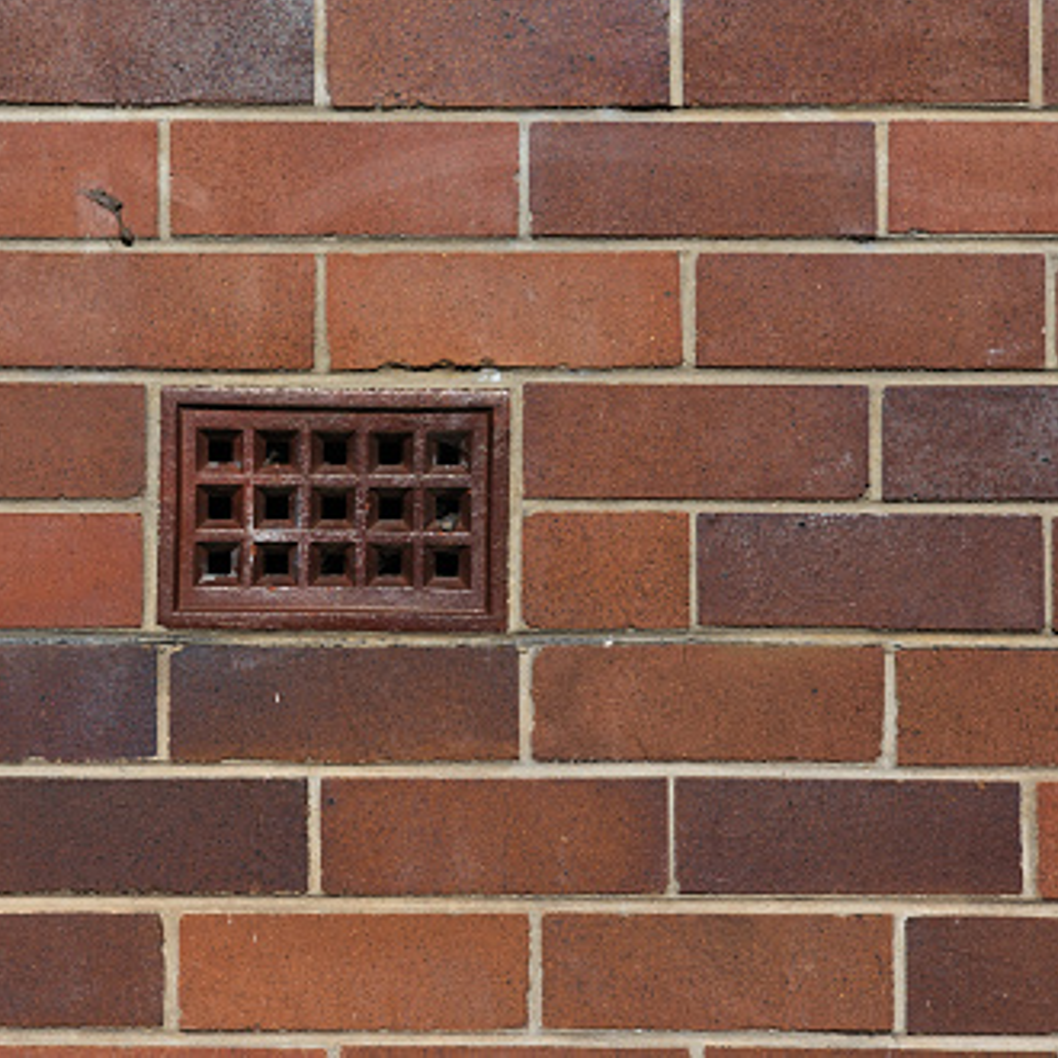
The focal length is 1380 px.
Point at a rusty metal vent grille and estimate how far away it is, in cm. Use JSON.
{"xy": [335, 511], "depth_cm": 91.2}
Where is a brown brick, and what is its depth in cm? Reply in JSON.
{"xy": [504, 309], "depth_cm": 88.7}
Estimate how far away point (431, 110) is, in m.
0.89
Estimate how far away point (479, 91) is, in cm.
88.4
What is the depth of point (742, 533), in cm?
88.5
